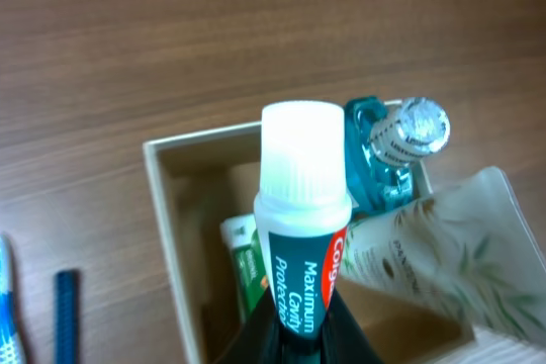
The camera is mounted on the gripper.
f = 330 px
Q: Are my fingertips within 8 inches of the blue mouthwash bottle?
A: Yes
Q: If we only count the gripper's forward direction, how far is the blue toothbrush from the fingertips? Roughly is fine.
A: 4 inches
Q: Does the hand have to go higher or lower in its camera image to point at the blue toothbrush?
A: Down
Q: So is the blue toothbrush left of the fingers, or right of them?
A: Left
